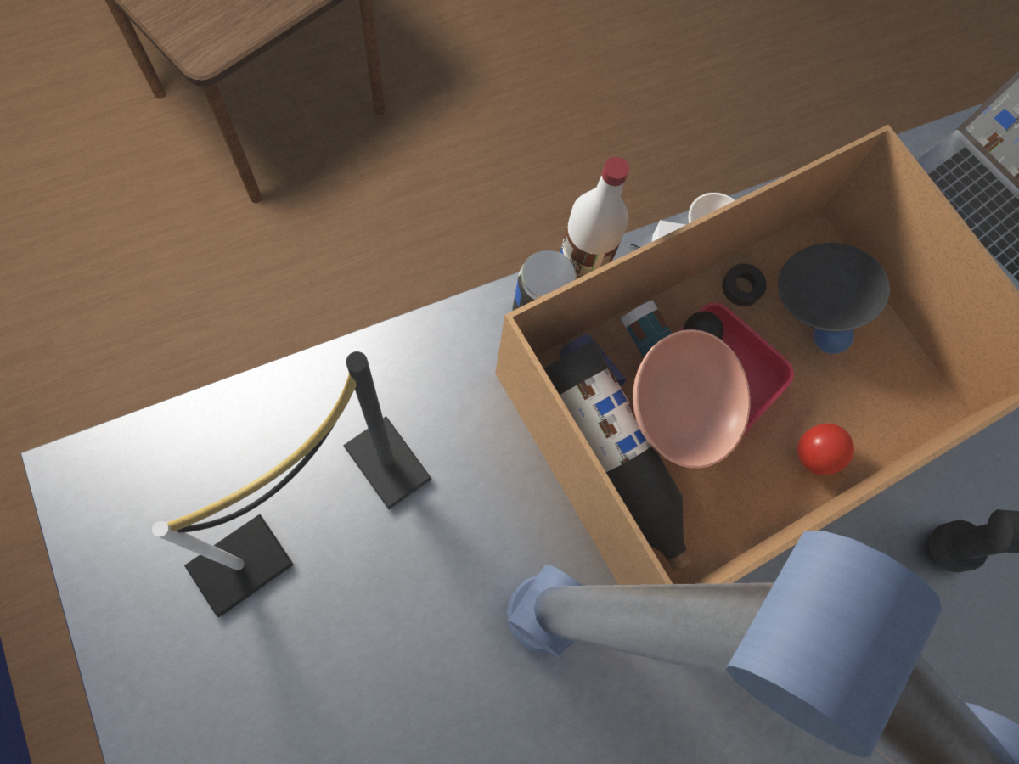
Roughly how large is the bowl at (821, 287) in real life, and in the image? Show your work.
Physical size ≈ 15.2 cm
Endpoints: (778, 287), (889, 287)
Size in the image = 889 - 778 = 111 px
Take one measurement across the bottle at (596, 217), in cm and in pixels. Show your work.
Physical size ≈ 7.3 cm
Endpoints: (572, 209), (626, 227)
Size in the image = √((626 - 572)² + (227 - 209)²) = 57 px
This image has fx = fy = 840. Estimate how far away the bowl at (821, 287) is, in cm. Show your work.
Distance = focal length · physical size / size in the image = 840 · 15.2 / 111 = 115.0 cm
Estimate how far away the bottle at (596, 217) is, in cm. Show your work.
Distance = focal length · physical size / size in the image = 840 · 7.3 / 57 = 107.6 cm
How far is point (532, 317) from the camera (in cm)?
106.3
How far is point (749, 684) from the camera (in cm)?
43.7
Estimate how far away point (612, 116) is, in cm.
215.2
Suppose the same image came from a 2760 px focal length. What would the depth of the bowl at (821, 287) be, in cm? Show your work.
Distance = focal length · physical size / size in the image = 2760 · 15.2 / 111 = 377.9 cm
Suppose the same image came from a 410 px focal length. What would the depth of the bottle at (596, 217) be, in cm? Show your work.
Distance = focal length · physical size / size in the image = 410 · 7.3 / 57 = 52.5 cm
